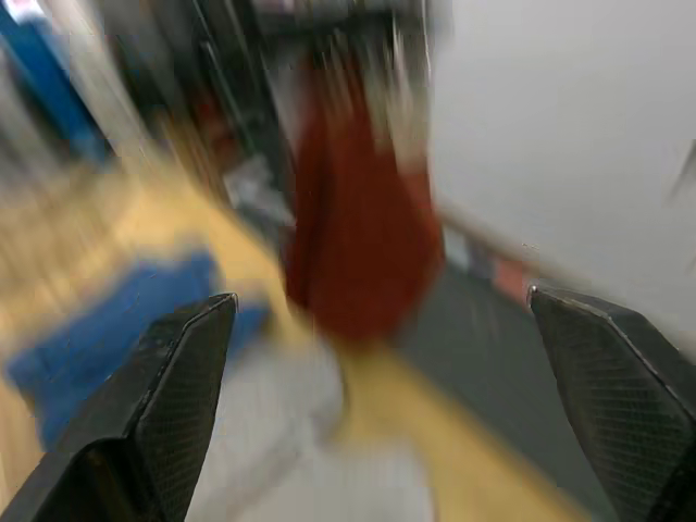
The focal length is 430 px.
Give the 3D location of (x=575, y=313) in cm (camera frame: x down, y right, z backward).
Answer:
(1.1, 4.5, -8.4)

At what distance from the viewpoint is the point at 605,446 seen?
0.241 ft

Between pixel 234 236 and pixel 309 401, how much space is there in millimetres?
220

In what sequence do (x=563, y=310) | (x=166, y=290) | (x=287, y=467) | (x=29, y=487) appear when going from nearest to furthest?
1. (x=29, y=487)
2. (x=563, y=310)
3. (x=287, y=467)
4. (x=166, y=290)

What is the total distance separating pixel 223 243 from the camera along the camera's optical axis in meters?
0.450

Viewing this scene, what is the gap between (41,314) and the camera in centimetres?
39.2

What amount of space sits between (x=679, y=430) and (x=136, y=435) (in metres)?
0.075

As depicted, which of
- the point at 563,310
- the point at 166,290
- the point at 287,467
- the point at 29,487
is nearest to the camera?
the point at 29,487

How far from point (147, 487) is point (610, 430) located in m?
0.075

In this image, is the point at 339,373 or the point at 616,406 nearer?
the point at 616,406

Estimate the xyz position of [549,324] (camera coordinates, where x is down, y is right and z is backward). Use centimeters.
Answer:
(1.5, 4.5, -9.5)

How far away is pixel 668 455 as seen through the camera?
6.0cm

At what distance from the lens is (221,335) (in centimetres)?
9.3

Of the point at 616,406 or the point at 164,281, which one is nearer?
the point at 616,406

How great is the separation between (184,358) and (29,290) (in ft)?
1.487

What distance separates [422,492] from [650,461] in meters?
0.225

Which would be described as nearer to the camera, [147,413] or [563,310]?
[147,413]

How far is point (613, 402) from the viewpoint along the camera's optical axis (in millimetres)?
71

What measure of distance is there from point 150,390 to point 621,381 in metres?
0.075

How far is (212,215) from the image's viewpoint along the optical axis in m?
0.495

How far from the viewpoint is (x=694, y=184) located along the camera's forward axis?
0.737 m

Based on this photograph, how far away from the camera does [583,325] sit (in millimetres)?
81

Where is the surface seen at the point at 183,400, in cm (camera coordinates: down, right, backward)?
(2.4, -2.8, -7.1)
